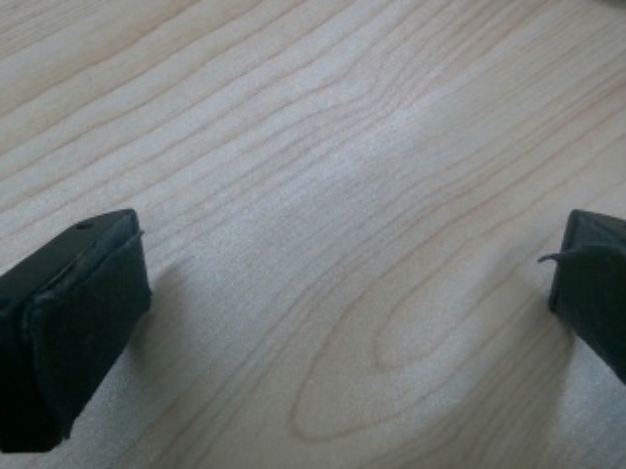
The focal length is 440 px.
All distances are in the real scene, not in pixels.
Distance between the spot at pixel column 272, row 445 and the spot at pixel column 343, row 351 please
2.4 cm.

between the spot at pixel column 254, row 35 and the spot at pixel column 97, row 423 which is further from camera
The spot at pixel column 254, row 35.

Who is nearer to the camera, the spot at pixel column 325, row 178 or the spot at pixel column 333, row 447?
The spot at pixel column 333, row 447.

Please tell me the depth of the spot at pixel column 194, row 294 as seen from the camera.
9.9 cm.

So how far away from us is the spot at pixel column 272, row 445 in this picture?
8.7 cm.

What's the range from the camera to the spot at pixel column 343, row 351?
9.5 cm.

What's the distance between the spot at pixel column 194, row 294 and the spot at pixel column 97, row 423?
3.2 cm.

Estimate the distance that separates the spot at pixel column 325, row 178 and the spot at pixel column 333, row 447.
6.2 cm.

